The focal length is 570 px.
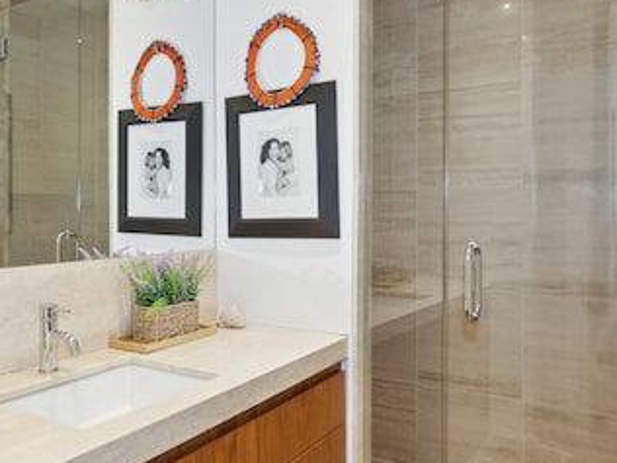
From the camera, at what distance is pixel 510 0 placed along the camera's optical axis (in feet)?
7.29

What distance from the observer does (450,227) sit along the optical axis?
2.17 metres

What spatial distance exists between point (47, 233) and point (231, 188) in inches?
28.7

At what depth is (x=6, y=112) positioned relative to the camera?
1420 mm

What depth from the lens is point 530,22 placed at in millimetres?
2234

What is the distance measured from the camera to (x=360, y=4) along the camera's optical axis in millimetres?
1873

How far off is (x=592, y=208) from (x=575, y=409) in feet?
2.62

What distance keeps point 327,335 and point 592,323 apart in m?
1.07

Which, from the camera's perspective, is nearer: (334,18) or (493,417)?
(334,18)

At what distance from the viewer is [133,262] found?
179 cm

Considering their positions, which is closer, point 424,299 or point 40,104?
point 40,104

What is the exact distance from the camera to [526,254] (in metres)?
2.36

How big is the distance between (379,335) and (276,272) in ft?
1.38

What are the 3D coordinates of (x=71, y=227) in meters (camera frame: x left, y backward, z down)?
(0.72, -1.63, -0.01)

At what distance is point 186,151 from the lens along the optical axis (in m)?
2.04

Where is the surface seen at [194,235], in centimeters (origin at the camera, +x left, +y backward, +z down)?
(43, -206, 1)

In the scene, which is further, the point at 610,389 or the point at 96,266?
the point at 610,389

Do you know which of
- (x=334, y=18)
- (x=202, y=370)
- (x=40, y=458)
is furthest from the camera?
(x=334, y=18)

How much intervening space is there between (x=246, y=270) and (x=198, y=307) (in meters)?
0.25

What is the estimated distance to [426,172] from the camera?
6.96 ft

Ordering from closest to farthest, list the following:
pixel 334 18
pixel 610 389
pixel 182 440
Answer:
1. pixel 182 440
2. pixel 334 18
3. pixel 610 389

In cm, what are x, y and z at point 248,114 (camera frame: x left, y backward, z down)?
(23, -204, -43)

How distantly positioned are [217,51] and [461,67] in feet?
3.13
